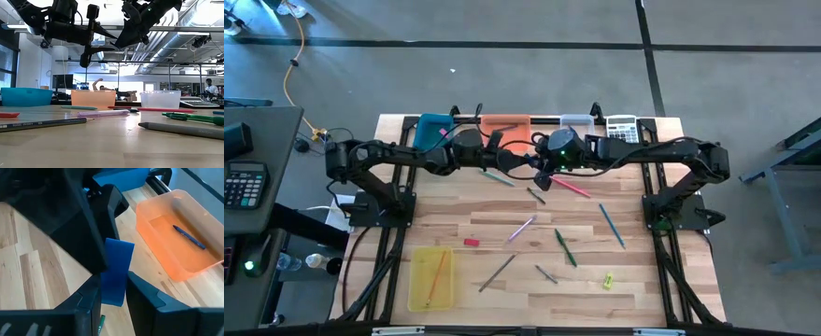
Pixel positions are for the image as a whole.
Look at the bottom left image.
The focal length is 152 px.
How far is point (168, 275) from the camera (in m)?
0.318
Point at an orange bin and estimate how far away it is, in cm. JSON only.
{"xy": [191, 247], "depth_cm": 34.5}
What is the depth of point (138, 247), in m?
0.357
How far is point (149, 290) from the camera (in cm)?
7.6
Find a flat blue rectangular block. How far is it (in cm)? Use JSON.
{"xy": [115, 268], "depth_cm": 9.8}
